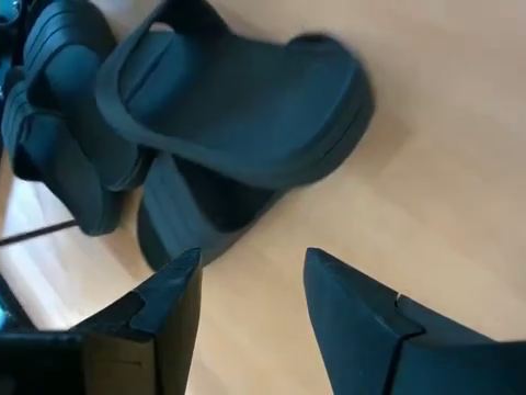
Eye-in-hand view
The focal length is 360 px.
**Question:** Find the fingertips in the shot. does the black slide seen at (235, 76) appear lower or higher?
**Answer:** higher

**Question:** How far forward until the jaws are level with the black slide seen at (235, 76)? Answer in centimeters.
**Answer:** 16.5 centimeters

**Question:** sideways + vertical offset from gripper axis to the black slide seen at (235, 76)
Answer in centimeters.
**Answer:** left by 0.2 centimeters, up by 5.3 centimeters

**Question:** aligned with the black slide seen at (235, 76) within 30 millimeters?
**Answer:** no

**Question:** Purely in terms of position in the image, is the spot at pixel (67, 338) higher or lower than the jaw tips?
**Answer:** lower

